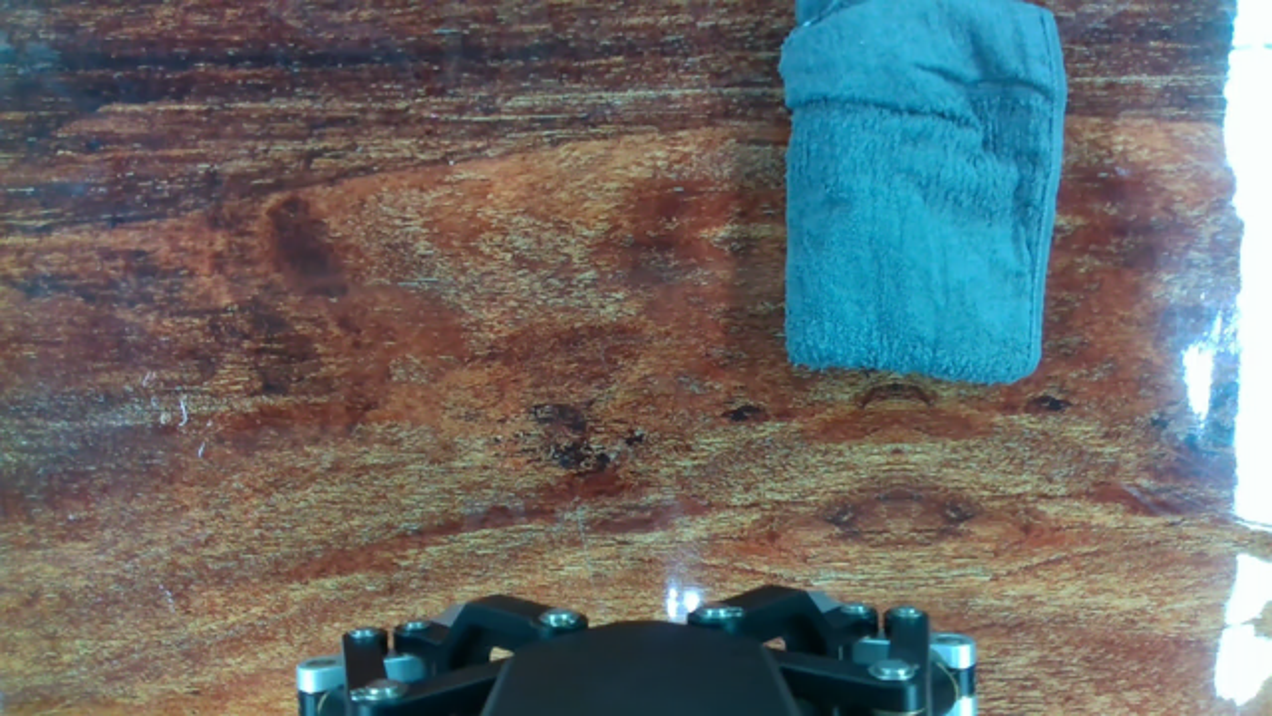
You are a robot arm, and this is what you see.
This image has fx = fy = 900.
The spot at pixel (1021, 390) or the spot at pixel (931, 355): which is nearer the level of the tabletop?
The spot at pixel (1021, 390)

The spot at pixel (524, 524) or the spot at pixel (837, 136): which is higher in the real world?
The spot at pixel (837, 136)

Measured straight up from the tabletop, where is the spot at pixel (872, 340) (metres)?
About 0.043 meters

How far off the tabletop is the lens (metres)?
About 0.447 meters

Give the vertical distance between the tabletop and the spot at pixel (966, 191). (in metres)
About 0.038 meters

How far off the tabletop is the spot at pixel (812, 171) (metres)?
About 0.034 meters

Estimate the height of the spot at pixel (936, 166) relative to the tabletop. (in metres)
About 0.043 meters

